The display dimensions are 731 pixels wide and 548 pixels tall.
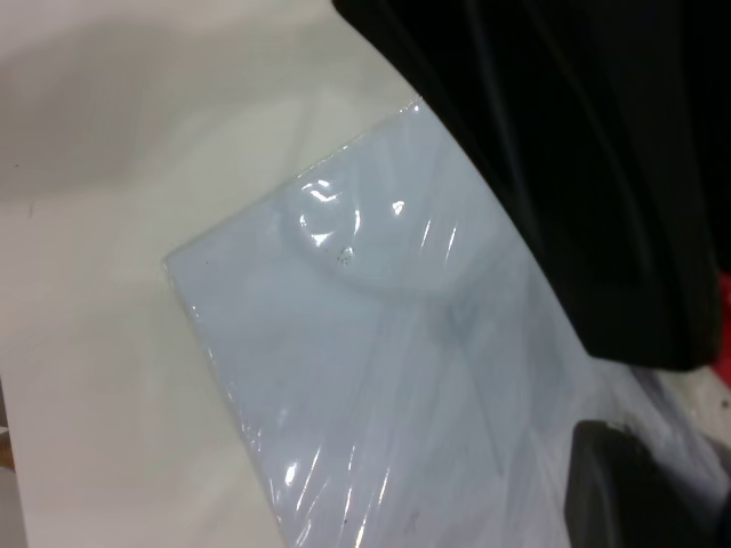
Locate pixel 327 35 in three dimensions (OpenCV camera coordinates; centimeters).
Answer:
(-1.8, -14.0, 39.9)

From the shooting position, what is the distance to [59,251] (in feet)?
1.299

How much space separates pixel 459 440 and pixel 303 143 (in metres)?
0.179

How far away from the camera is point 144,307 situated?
370 mm

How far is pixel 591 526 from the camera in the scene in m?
0.115

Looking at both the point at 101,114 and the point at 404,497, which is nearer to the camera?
the point at 404,497

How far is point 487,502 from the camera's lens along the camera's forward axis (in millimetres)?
294

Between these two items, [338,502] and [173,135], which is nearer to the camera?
[338,502]

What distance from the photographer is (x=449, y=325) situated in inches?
12.77

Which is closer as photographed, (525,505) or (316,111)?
(525,505)

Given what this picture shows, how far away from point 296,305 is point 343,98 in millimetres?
120

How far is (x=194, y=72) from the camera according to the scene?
41.5 cm

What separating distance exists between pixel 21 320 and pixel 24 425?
5.9 centimetres

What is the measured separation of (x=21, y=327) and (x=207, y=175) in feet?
0.432

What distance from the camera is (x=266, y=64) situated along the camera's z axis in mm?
403

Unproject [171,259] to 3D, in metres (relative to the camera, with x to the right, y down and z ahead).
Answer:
(-0.101, -0.011, 0.376)

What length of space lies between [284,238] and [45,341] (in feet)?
0.469

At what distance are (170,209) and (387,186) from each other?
12.3 cm

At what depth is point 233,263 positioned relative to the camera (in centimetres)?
36.6

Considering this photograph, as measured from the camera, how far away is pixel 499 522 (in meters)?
0.290

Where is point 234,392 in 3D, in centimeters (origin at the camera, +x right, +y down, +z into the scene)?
(-6.1, 5.5, 34.1)
